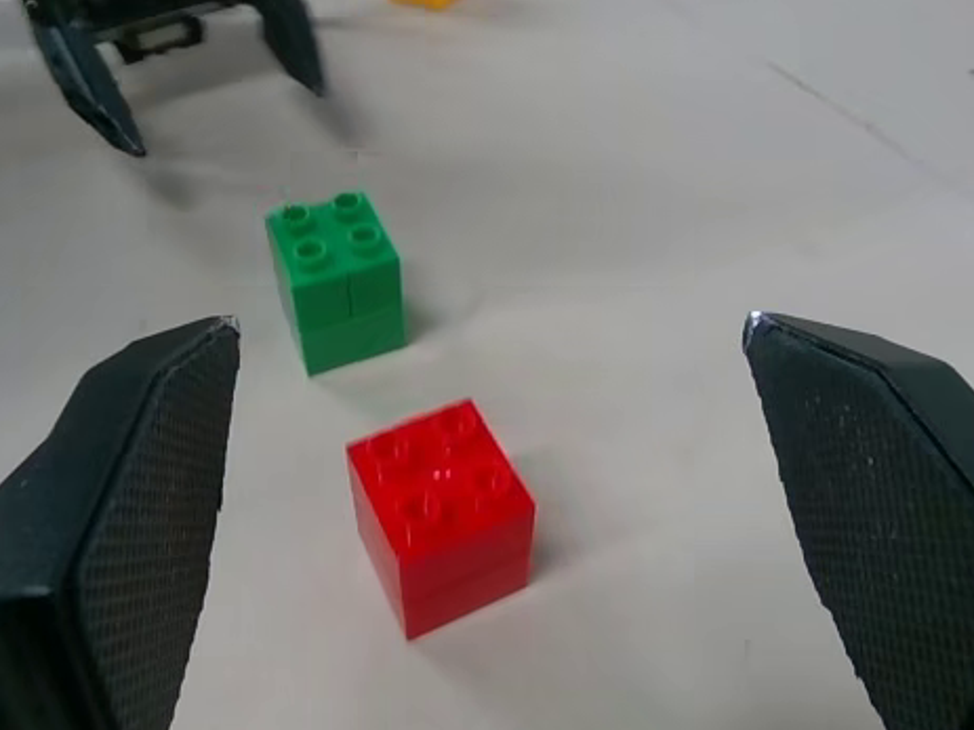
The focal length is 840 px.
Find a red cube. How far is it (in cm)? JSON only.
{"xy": [447, 514], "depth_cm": 16.4}
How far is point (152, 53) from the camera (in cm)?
36.1
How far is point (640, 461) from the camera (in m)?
0.211
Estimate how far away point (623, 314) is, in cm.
25.1
